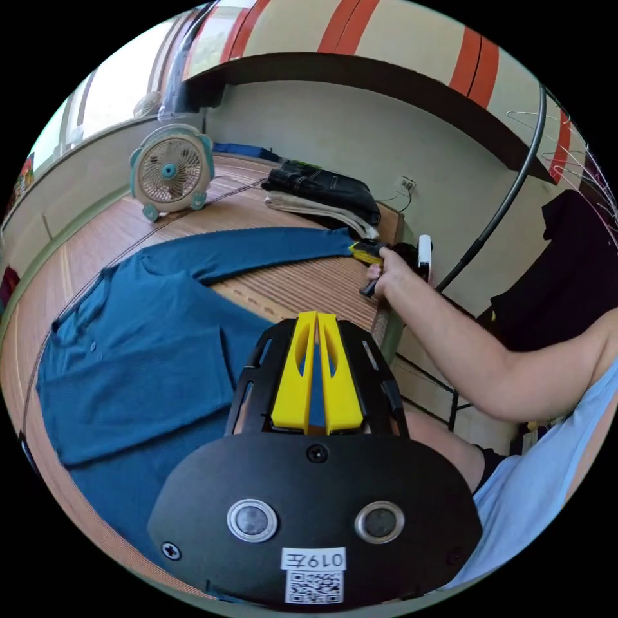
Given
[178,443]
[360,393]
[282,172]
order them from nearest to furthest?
[360,393] → [178,443] → [282,172]

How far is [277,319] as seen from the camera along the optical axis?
13.87 inches

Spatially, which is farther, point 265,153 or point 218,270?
point 265,153

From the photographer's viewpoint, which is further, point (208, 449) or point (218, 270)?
point (218, 270)

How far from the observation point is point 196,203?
1.720ft

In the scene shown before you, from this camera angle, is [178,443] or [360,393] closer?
[360,393]

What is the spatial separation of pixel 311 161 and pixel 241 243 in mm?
1105

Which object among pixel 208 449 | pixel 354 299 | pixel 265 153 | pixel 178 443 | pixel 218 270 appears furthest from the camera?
pixel 265 153

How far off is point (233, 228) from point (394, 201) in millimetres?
1101

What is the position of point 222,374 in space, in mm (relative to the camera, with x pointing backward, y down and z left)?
(-270, 98, 147)

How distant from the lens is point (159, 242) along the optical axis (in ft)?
1.359

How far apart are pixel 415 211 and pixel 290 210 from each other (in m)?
0.962

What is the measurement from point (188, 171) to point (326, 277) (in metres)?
0.625

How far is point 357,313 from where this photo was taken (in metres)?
0.405

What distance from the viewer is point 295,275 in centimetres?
42.7

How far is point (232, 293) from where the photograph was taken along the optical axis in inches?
14.13

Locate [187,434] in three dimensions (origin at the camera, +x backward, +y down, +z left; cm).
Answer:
(-20.6, 18.7, 19.4)

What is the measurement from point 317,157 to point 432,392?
181.3 cm

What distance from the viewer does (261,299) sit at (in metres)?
0.369

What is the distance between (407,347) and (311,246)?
100.5 centimetres

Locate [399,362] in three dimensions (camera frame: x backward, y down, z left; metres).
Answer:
(-1.085, 0.311, -0.570)

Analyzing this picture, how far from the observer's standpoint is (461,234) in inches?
38.13

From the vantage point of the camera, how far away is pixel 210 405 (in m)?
0.237
